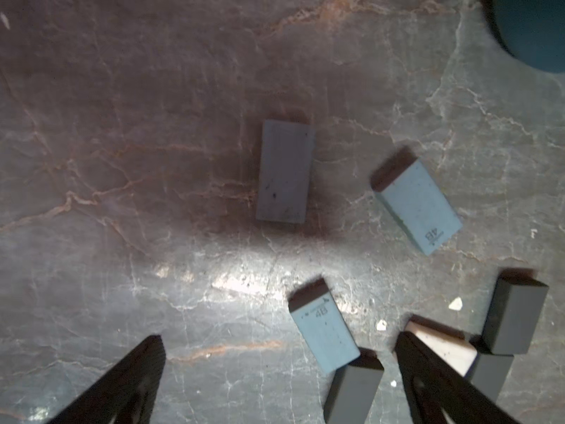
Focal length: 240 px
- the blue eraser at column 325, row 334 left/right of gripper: right
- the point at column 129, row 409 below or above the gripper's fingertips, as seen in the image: below
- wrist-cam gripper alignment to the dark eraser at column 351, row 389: right: 1.7 in, down: 2.6 in
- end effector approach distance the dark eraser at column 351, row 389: 0.8 in
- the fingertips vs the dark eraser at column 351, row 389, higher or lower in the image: higher
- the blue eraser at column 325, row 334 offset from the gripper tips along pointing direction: 1.1 in
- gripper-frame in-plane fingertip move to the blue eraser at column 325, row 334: right: 1.0 in, down: 1.2 in
